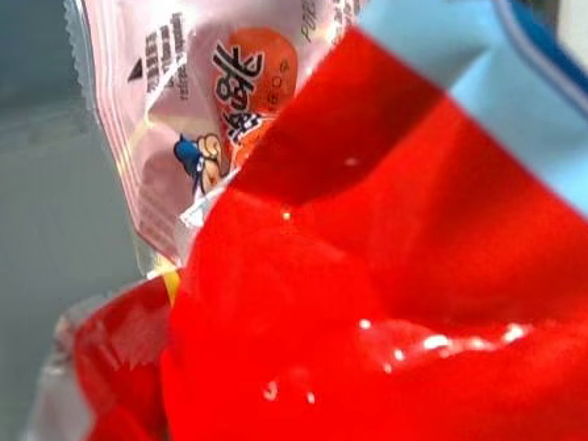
The camera sees the glossy red packet at pixel (413, 360) at a depth of 5.7 centimetres.
The camera depth at the point at (90, 335) is 6.7 centimetres.
The vector from the point at (90, 335) to the glossy red packet at pixel (413, 360) has a length of 4.0 centimetres.
The camera sees the point at (465, 149) at a depth of 5.8 centimetres.
The Euclidean distance from the point at (465, 149) to the point at (350, 244) measures 1.6 centimetres.
In camera coordinates, the point at (395, 287) has a depth of 6.1 centimetres.
The distance between the lens and the point at (538, 356) is 5.4 centimetres.
Measured from the camera, the point at (350, 244) is 6.3 centimetres away.
